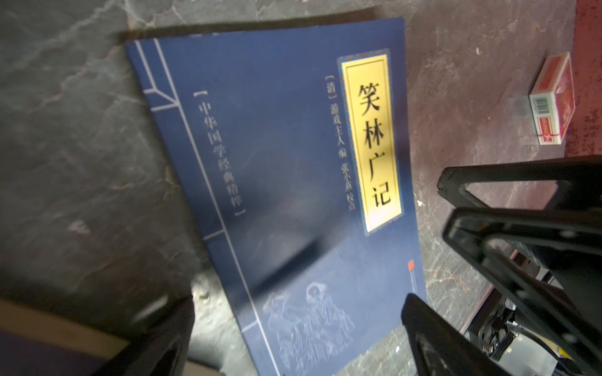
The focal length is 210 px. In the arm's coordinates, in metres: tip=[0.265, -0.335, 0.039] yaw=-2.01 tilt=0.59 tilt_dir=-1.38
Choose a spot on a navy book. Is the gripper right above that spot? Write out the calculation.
Navy book: at (277, 163)
Where the gripper would land: (280, 288)
Error right in the image ≈ -0.002 m
Error up in the image ≈ 0.060 m
Image right, in the arm's axes = (cos(yaw), sin(yaw)) = (cos(-2.01), sin(-2.01)) = (-0.425, -0.905)
Image up, in the arm's axes = (-sin(yaw), cos(yaw)) = (0.905, -0.425)
Move = error right × image right + error up × image up = -0.002 × (-0.425, -0.905) + 0.060 × (0.905, -0.425) = (0.055, -0.024) m
Goal = tip + move = (0.265, -0.335) + (0.055, -0.024) = (0.320, -0.359) m
Length of the move = √(0.055² + (-0.024)²) = 0.060 m
Lined up (within 0.02 m)? 0.060 ≥ 0.02, so no
